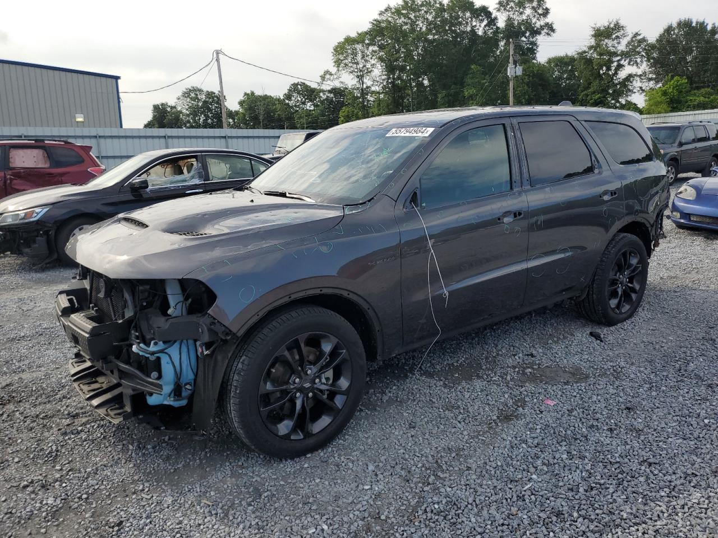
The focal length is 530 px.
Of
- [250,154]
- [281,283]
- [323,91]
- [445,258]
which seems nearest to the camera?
[281,283]

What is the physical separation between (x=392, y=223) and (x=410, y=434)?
124 centimetres

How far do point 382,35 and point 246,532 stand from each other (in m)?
63.5

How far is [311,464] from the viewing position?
2.82 meters

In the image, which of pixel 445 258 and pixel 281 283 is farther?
pixel 445 258

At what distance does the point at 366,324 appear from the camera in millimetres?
3176

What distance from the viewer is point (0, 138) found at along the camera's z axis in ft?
52.8

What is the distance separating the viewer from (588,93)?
56.7 metres

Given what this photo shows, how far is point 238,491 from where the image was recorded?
8.56 ft

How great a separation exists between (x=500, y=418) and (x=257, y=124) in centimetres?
8159

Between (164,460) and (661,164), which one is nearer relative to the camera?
(164,460)

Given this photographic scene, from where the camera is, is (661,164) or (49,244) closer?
(661,164)

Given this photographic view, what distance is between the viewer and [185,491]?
2619 millimetres

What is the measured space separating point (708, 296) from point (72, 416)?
5.82m

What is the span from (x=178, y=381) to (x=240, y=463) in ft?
1.92

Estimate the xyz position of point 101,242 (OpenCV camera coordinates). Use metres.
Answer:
(-1.45, -0.15, 2.95)

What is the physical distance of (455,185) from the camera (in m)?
3.43

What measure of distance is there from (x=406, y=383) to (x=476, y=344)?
2.99 ft

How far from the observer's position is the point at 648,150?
4.88 metres

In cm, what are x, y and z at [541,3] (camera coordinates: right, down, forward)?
(2038, -2965, 5875)

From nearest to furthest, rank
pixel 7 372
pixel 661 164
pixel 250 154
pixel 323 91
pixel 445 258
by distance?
pixel 445 258, pixel 7 372, pixel 661 164, pixel 250 154, pixel 323 91

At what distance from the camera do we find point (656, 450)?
9.32 ft

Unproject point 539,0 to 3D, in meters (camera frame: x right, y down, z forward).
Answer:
(20.06, -29.92, 58.53)
